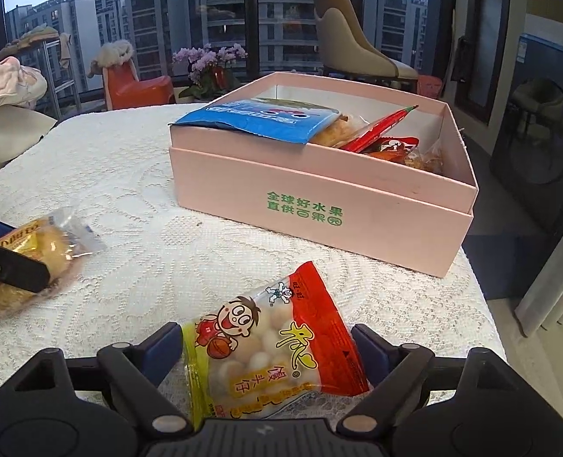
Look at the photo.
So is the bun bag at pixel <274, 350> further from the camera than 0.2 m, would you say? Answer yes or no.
No

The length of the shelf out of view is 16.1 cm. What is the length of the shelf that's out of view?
16.1 cm

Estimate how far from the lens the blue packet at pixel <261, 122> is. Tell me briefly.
Somewhere near 0.198 m.

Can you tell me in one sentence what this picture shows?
It shows a snack packet between my gripper's fingers on a white-covered table, with a pink box of packaged snacks behind it.

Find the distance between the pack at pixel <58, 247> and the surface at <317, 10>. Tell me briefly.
Close to 1.813 m.

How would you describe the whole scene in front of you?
A table with a textured white cover holds a pink box with green Chinese lettering and several packaged snacks inside. A red and yellow packet with a cartoon character lies between my black gripper fingers, and another clear packet is at the left edge. Behind the table there are chairs, pink-purple flowers and windows looking out on tall buildings.

